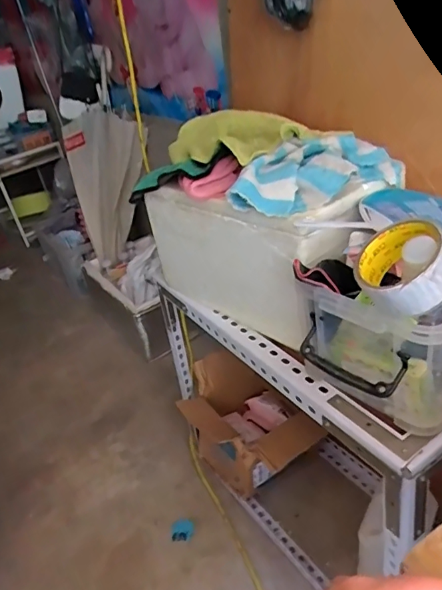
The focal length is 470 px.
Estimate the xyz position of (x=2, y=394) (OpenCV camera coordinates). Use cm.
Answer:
(-70.6, 32.2, 152.6)

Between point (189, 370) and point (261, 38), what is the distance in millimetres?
725

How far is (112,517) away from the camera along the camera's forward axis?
1.090m

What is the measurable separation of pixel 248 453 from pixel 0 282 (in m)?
1.764

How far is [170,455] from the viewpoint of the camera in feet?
3.873

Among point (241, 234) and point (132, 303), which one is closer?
point (241, 234)

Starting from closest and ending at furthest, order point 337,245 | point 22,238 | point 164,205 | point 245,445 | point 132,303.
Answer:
point 337,245 → point 164,205 → point 245,445 → point 132,303 → point 22,238

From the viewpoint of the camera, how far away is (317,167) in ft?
1.960

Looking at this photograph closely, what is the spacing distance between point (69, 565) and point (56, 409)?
0.581m

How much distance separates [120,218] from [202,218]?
3.270 ft

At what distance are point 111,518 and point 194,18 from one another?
46.27 inches

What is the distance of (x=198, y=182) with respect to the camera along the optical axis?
0.649m

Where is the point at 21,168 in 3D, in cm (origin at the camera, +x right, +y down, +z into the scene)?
(-103.0, -65.5, 243.4)

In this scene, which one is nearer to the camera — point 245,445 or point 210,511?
point 245,445

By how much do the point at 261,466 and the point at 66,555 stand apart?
1.552 ft

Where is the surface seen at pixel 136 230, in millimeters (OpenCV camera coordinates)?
(-326, -247, 1811)

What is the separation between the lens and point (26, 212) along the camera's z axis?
8.356 feet

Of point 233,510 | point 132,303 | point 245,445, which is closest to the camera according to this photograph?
point 245,445

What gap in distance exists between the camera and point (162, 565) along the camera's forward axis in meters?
0.974

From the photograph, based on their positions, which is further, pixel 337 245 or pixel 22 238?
pixel 22 238

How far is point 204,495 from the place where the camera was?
110.3 centimetres

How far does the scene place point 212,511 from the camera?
1.077m

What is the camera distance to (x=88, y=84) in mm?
1865
